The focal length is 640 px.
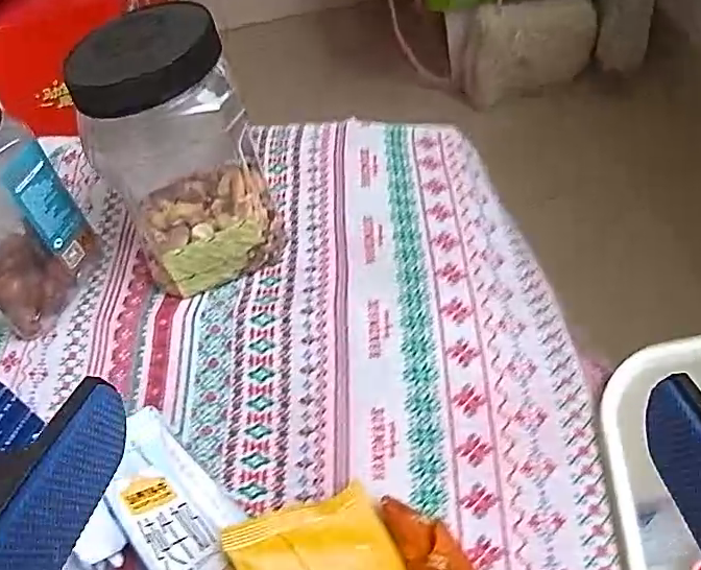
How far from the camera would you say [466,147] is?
1.642 feet

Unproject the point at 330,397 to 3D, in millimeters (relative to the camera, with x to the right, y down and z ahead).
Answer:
(-12, 63, 356)

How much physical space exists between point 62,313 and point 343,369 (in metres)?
0.221

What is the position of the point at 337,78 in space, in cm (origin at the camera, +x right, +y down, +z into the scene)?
(-2.4, -34.5, 104.3)

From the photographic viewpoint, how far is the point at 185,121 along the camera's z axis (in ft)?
1.100

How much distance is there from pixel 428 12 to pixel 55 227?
2.360ft

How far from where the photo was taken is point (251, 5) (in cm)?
120.0

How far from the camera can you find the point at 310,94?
1033mm

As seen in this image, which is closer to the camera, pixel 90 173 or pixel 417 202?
pixel 417 202

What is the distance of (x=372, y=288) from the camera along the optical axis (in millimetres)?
396

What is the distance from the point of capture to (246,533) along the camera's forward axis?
0.894 ft

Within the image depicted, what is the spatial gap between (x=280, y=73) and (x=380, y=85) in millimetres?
199

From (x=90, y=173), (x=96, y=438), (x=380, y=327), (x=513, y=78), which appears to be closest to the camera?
(x=96, y=438)

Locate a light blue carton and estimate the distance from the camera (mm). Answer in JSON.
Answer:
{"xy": [176, 527], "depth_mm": 295}

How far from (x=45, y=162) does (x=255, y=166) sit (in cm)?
14.4

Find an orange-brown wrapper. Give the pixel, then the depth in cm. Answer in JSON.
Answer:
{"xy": [432, 553], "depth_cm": 27.8}

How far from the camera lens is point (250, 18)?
3.993 ft

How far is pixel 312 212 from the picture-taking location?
453 mm

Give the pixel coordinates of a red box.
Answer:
(77, 26)

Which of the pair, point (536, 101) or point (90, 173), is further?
point (536, 101)
